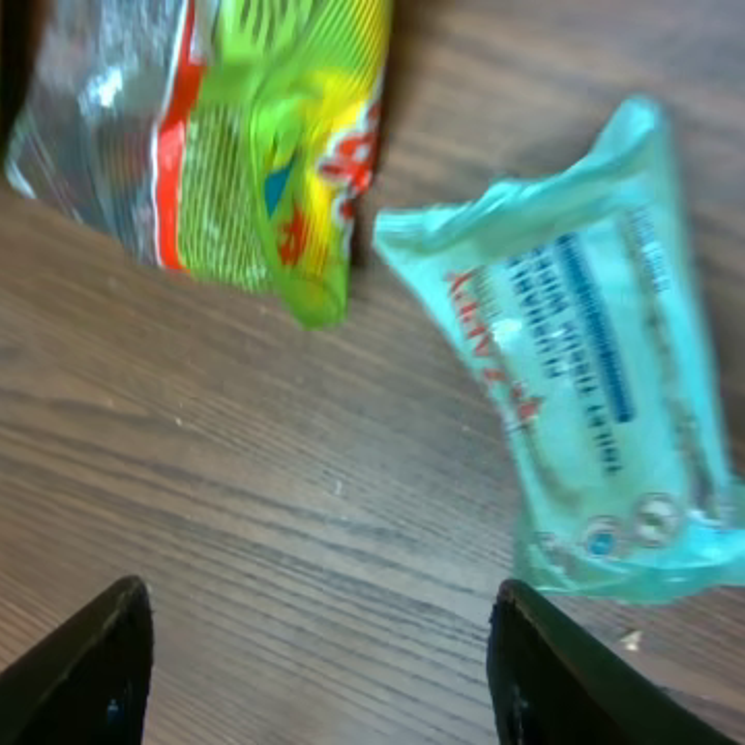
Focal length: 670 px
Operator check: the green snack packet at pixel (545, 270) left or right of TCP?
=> Right!
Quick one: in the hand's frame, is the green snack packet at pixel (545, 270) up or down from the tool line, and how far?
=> The green snack packet at pixel (545, 270) is 2.5 cm up.
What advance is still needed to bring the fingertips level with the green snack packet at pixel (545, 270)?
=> 8.8 cm from the fingertips.
